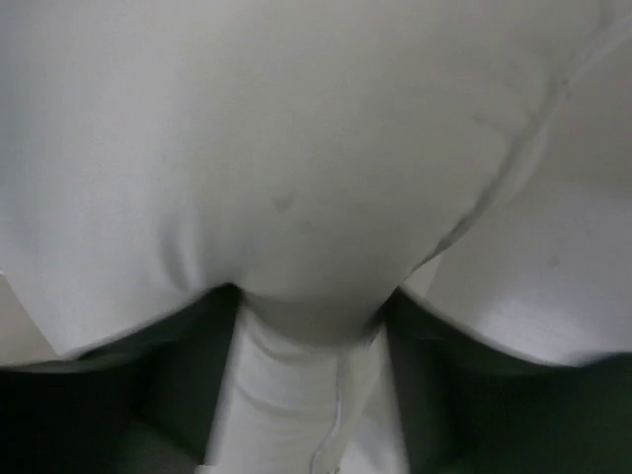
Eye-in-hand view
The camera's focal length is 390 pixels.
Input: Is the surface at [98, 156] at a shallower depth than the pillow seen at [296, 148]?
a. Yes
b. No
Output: b
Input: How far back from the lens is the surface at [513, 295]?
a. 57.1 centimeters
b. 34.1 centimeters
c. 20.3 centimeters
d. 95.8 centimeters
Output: c
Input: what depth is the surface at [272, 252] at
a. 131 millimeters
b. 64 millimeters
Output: a
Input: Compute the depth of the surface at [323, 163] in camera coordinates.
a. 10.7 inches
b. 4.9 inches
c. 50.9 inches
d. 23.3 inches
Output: b
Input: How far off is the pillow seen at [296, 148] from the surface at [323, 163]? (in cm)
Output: 1.0 centimeters
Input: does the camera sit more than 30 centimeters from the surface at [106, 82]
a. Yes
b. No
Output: b
